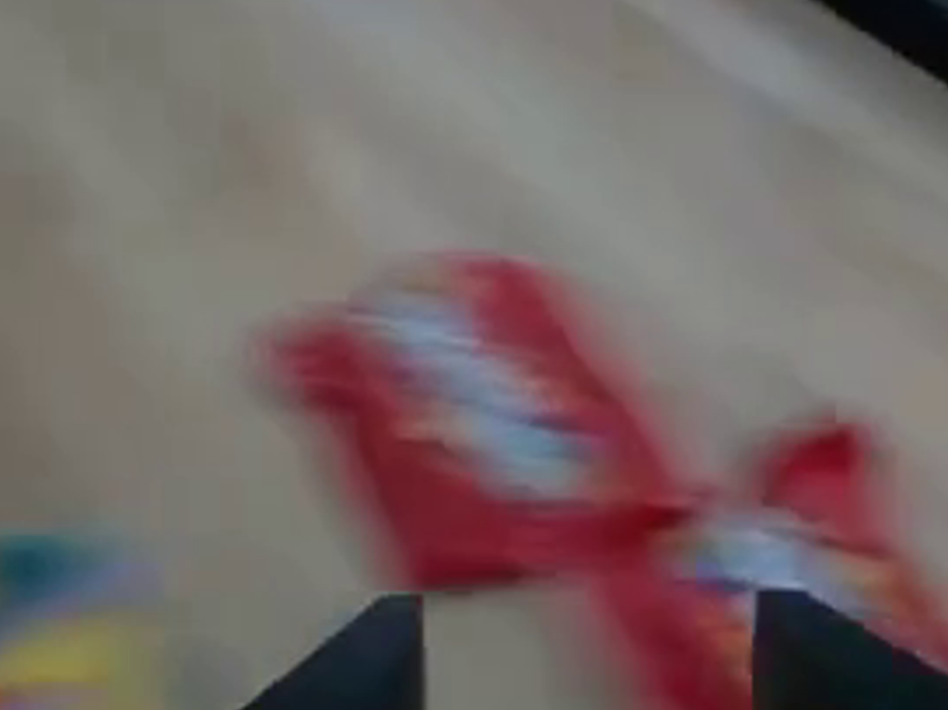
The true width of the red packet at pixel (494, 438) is 6cm.
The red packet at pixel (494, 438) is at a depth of 24cm.
